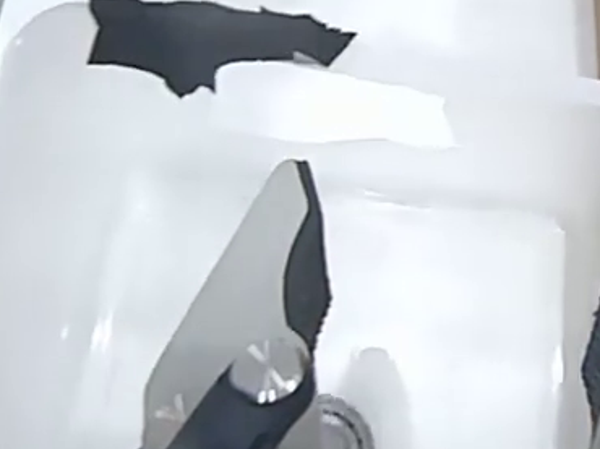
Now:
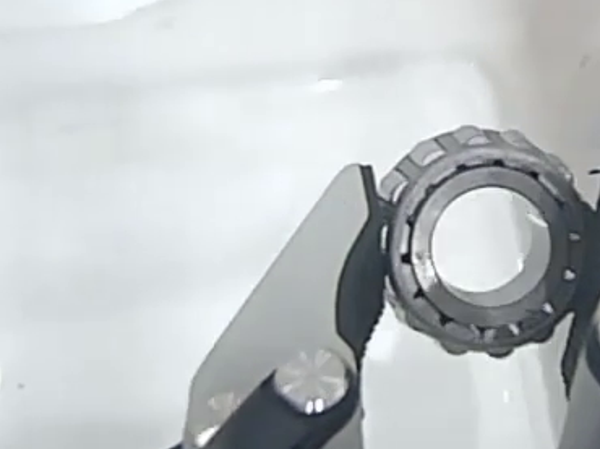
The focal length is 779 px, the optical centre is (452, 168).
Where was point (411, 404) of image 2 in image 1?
out of view
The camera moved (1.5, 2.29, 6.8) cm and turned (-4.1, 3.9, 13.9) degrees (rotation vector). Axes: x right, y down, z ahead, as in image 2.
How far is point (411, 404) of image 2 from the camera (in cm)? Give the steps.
In image 1: out of view, so can't triangulate
Depth ~ 20.7 cm
